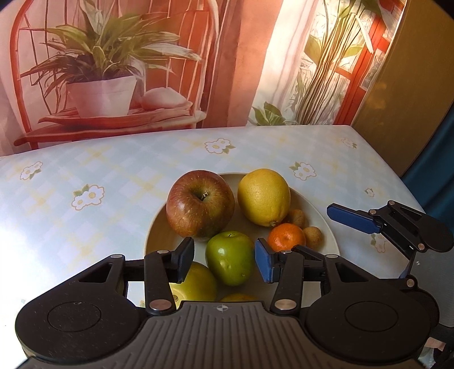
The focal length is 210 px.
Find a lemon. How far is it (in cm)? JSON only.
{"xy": [264, 192], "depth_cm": 20.0}
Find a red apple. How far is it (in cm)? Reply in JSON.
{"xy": [201, 200], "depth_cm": 17.6}
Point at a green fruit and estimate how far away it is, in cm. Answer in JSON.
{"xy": [229, 251], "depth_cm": 15.9}
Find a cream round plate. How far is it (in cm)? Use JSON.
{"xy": [161, 237], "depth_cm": 18.6}
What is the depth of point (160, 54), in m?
0.30
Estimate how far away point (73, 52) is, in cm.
23.4
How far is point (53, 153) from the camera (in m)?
0.26
